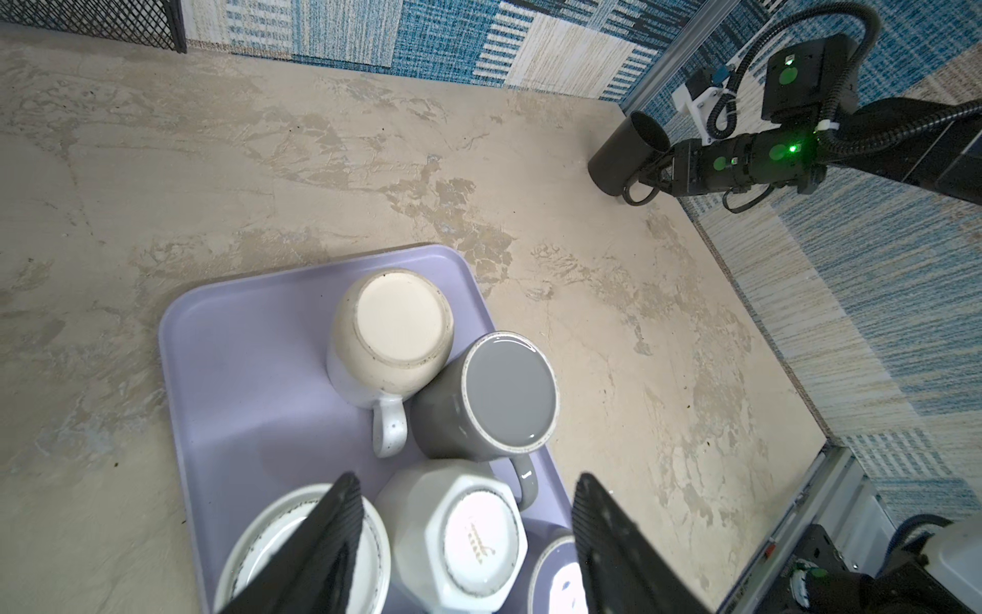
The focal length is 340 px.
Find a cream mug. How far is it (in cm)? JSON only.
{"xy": [390, 344], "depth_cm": 22.7}
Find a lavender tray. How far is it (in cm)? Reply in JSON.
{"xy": [267, 431], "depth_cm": 25.8}
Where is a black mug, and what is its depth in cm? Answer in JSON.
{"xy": [639, 144], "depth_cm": 50.9}
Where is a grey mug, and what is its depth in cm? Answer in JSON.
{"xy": [486, 410], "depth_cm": 21.5}
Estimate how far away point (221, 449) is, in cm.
24.3
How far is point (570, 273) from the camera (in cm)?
47.0
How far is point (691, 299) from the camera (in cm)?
56.5
